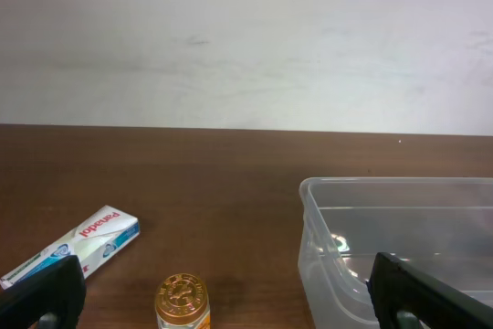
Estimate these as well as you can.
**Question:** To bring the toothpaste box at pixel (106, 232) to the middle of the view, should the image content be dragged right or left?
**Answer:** right

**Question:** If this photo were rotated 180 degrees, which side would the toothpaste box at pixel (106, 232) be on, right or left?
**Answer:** right

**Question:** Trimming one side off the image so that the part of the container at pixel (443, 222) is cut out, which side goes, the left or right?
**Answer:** right

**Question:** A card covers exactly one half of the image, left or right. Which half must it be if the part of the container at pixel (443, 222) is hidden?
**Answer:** right

